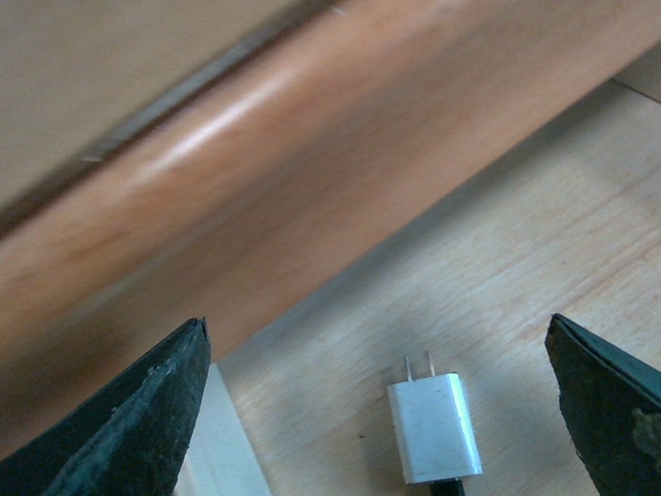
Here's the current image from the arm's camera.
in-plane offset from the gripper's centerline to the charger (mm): right by 43 and down by 109
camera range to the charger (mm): 205
